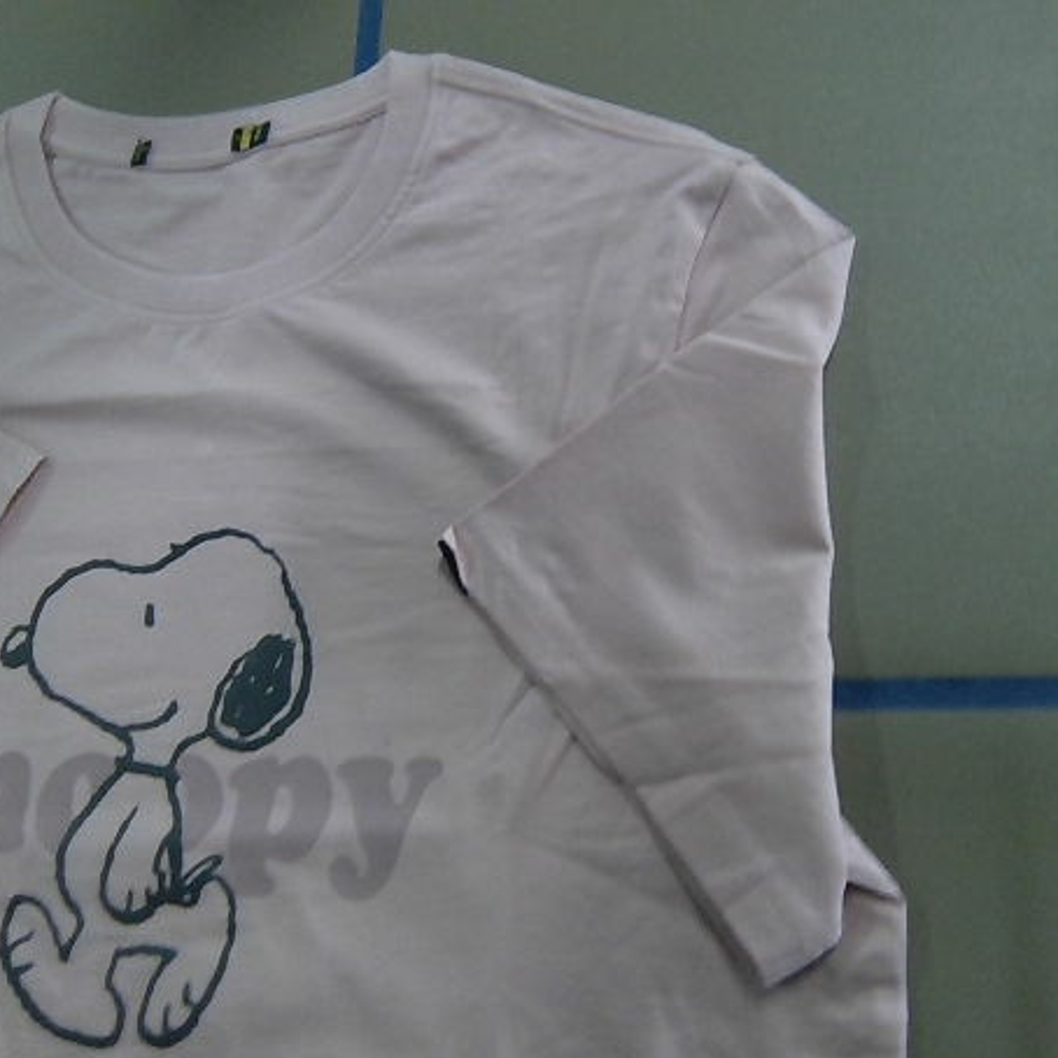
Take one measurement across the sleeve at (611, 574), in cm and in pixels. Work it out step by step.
Real size: about 12.2 cm
Edge pixels: (455, 574), (828, 575)
Size in the image = sqrt((828 - 455)^2 + (575 - 574)^2) = 373 px
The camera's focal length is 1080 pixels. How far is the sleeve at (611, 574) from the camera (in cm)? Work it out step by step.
Depth = focal length * real size / size in the image = 1080 * 12.2 / 373 = 35.3 cm
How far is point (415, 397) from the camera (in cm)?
38.5
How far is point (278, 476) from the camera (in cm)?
38.8
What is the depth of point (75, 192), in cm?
44.1
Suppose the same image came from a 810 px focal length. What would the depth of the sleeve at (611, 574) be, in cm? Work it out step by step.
Depth = focal length * real size / size in the image = 810 * 12.2 / 373 = 26.5 cm
